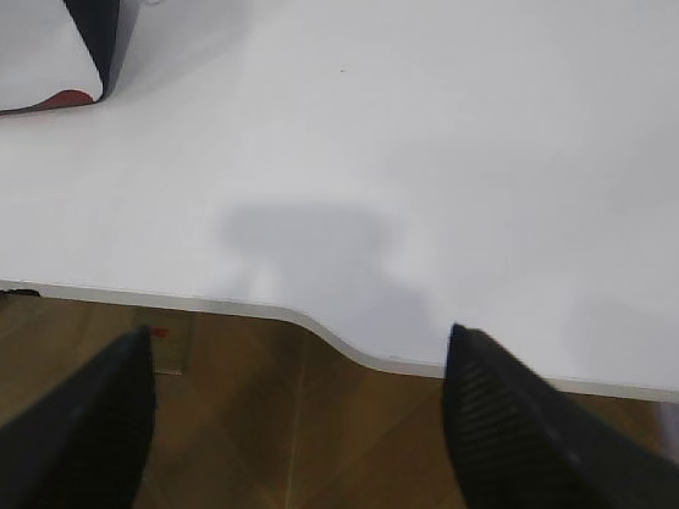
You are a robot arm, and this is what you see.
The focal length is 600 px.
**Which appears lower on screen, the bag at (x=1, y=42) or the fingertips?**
The fingertips

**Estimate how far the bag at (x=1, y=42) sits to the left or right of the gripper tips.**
Left: 17.3 cm

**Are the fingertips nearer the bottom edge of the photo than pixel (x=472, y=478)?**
No

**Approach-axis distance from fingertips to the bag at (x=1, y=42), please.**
28.8 cm

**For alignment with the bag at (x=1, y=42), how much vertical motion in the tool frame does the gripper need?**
Up: 3.4 cm

